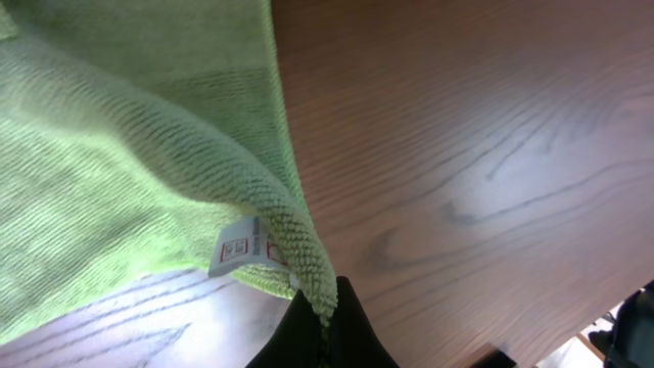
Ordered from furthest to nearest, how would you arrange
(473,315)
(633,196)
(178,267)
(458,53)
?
(633,196), (473,315), (458,53), (178,267)

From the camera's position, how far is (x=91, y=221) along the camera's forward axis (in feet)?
0.557

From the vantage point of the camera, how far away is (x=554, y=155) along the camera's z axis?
324 millimetres

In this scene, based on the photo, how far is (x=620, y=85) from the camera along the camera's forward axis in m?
0.340

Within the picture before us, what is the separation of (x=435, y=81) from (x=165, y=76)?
0.606ft

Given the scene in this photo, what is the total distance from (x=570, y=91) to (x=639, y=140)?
0.491 feet

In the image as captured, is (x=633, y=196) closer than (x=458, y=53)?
No

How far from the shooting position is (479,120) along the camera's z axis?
0.900ft

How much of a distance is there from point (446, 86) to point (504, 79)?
0.063 meters

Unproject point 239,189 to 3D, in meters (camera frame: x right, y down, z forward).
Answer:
(-0.027, 0.002, 0.107)

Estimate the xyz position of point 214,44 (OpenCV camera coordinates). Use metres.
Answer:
(-0.060, -0.075, 0.180)

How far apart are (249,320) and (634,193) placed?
46.9 cm

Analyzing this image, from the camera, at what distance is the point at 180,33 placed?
0.173 m

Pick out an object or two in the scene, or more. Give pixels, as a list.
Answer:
- green cloth (123, 153)

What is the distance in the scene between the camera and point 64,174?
6.26 inches

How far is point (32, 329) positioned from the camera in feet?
0.594

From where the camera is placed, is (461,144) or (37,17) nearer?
(37,17)

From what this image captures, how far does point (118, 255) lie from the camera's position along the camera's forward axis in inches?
7.02
